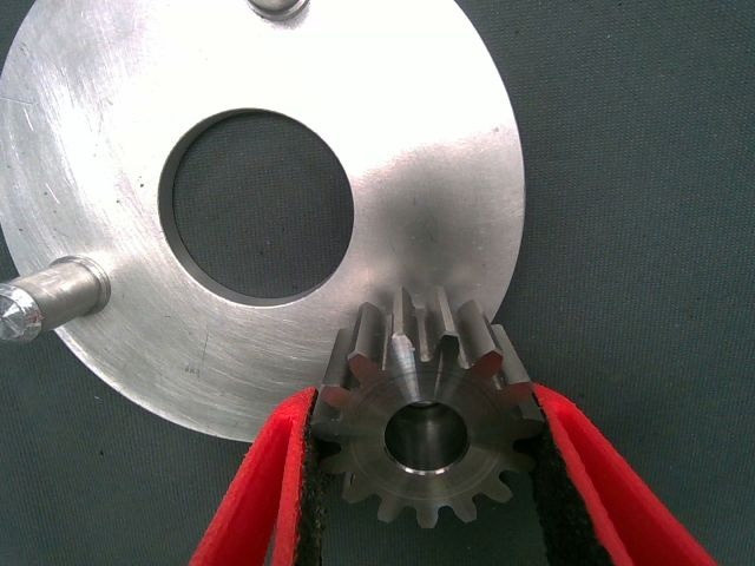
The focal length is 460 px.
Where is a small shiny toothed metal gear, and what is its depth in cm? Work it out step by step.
Location: (422, 415)
Edge pixels: (381, 310), (466, 522)
Apparent span = sqrt((466 - 381)^2 + (522 - 310)^2) = 228 px
Actual span: about 4.7 cm
Depth = focal length * actual span / apparent span = 460 * 4.7 / 228 = 9.5 cm
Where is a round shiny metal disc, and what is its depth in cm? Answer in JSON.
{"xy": [111, 85], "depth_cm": 10.3}
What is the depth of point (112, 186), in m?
0.11
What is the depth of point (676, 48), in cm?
10.7
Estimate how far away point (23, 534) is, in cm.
14.8
